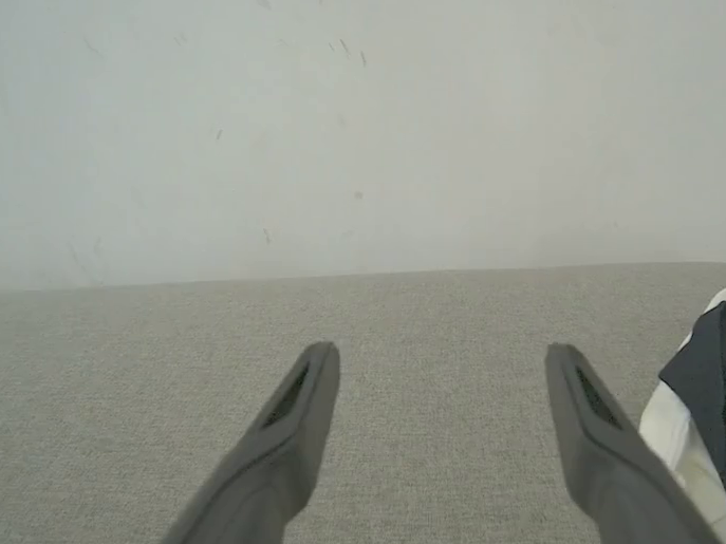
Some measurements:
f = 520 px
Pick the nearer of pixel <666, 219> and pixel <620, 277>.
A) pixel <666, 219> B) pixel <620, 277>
B) pixel <620, 277>
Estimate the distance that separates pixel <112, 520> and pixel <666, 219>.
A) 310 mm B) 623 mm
B) 623 mm
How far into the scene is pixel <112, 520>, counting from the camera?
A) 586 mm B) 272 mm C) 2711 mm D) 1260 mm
B) 272 mm
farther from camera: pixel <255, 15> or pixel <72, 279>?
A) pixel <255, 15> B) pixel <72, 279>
B) pixel <72, 279>
